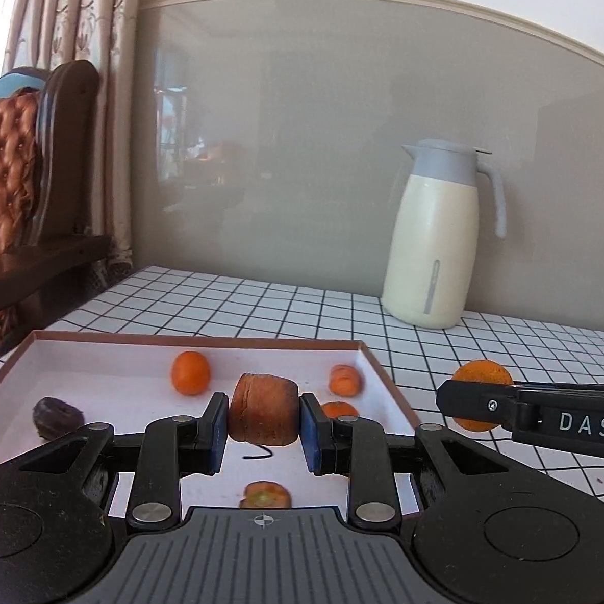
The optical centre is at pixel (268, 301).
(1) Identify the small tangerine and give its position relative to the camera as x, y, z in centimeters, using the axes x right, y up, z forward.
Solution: (-6.5, -5.5, 32.7)
